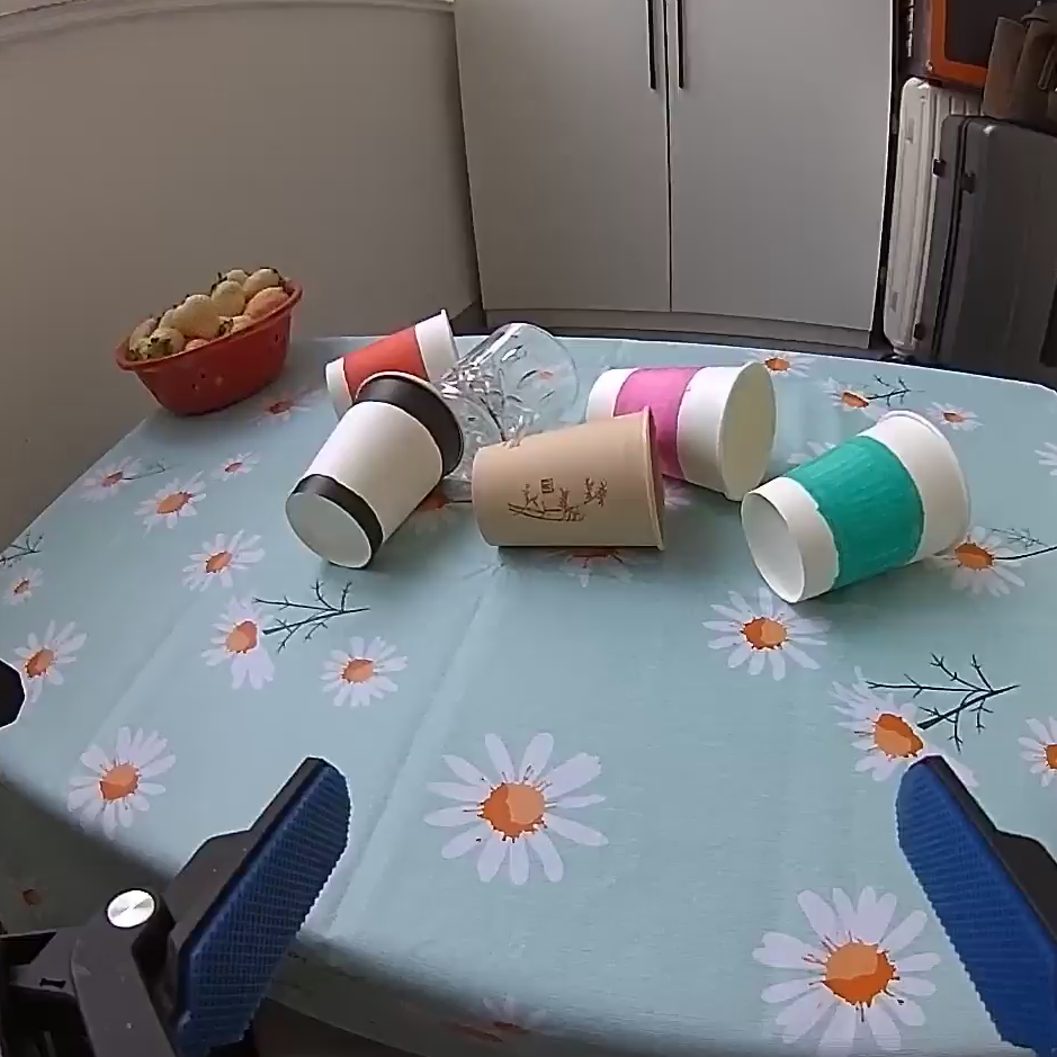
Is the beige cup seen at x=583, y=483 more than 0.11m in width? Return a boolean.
False
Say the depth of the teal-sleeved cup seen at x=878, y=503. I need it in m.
I'd estimate 0.287m.
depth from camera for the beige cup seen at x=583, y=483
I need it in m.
About 0.314m.
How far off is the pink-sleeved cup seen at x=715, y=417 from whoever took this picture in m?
Depth: 0.337m.
